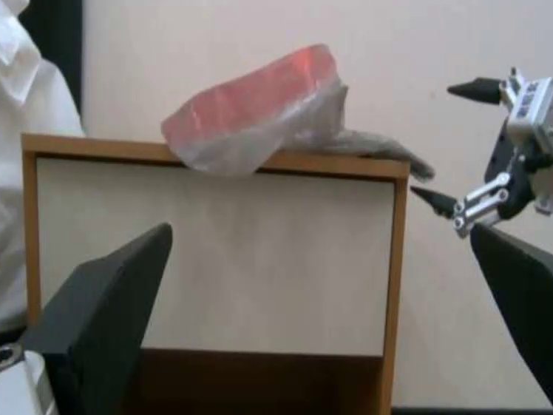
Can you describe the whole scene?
A clear plastic bag with something reddish inside lies on top of a wooden-framed box or cabinet with a pale panel, in front of a plain light wall. Dark gripper fingers show at the lower left and right edges, and another robotic gripper with black tips reaches in from the right. Some white fabric is visible at the left edge.
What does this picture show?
It shows a plastic-wrapped reddish item resting on a wooden-edged cabinet or box, with robot gripper parts around it.
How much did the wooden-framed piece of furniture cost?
The photo doesn't show its price, so I can't tell.
Can you tell how much farther the camera is from the point at (478, 326) than from the bag located at (256, 122) in centimeters? Format: JSON
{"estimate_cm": 48.0}
